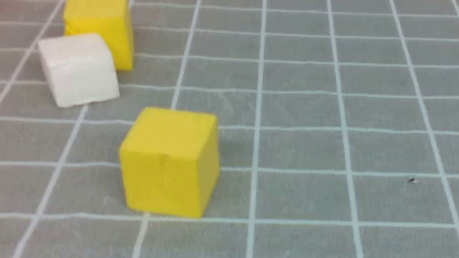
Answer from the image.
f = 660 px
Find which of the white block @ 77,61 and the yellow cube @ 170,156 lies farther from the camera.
the white block
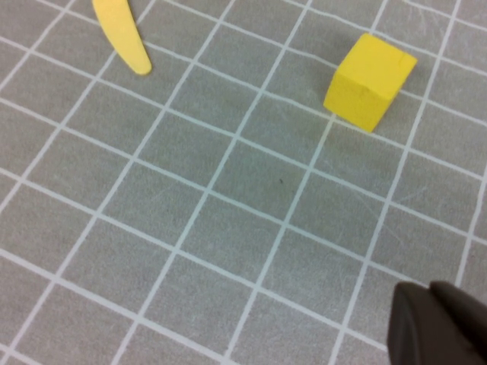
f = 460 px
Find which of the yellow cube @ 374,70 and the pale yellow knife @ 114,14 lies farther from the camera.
the pale yellow knife
